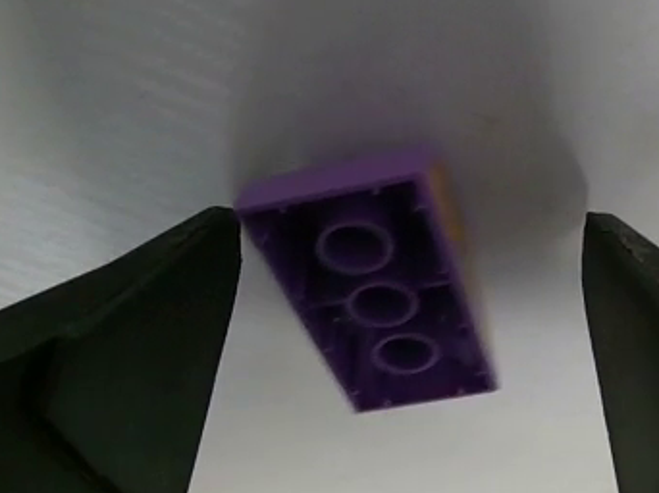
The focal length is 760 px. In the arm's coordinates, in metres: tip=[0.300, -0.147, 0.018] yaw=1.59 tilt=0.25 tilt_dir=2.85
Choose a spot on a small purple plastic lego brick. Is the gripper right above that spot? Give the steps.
Small purple plastic lego brick: at (357, 237)
Where the gripper would land: (407, 225)
Offset right in the image ≈ -0.009 m
Offset up in the image ≈ 0.006 m
Image right, in the arm's axes = (cos(yaw), sin(yaw)) = (cos(1.59), sin(1.59)) = (-0.019, 1.000)
Image up, in the arm's axes = (-sin(yaw), cos(yaw)) = (-1.000, -0.019)
Move = offset right × image right + offset up × image up = -0.009 × (-0.019, 1.000) + 0.006 × (-1.000, -0.019) = (-0.006, -0.009) m
Target = tip + move = (0.300, -0.147) + (-0.006, -0.009) = (0.294, -0.156) m
Distance to move = √((-0.006)² + (-0.009)²) = 0.011 m
Lined up (within 0.02 m)? 0.011 < 0.02, so yes
